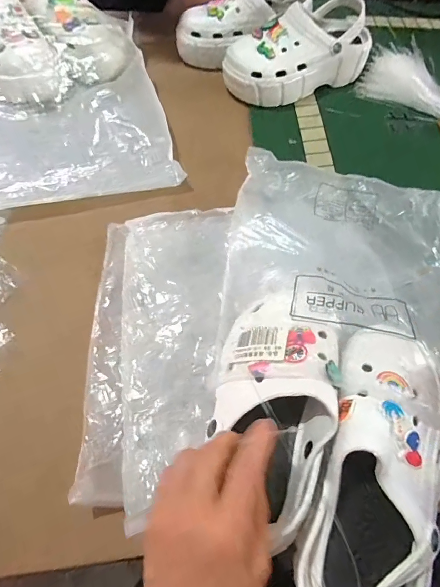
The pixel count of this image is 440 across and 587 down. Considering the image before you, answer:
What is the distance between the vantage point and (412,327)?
1.170 ft

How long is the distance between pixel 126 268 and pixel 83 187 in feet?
0.49

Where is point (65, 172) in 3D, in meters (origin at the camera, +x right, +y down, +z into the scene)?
(-0.212, -0.166, 0.529)

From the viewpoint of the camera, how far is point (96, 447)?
1.194 ft

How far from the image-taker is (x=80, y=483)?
13.55 inches

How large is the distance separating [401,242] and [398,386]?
0.23 metres

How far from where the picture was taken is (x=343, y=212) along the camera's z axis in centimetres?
49.0

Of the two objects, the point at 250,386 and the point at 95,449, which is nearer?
the point at 250,386

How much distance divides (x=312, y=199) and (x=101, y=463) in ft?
1.28

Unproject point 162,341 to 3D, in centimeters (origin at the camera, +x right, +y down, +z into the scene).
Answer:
(-6.3, 5.4, 42.3)

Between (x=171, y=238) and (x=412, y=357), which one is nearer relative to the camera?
(x=412, y=357)

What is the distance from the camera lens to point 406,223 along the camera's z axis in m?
0.49

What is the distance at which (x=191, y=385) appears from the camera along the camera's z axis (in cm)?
40.7

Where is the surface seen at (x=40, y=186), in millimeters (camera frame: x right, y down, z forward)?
(-239, -143, 515)

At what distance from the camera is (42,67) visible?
0.59 m

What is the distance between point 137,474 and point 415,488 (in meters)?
0.24

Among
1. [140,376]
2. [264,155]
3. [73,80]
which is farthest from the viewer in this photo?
[73,80]

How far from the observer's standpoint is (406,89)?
2.160ft

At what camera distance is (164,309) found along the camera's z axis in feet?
1.44

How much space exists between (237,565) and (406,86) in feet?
2.49

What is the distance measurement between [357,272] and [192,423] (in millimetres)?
264

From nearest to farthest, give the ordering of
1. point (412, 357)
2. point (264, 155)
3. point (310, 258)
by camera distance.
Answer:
1. point (412, 357)
2. point (310, 258)
3. point (264, 155)

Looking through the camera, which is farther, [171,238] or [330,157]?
[330,157]
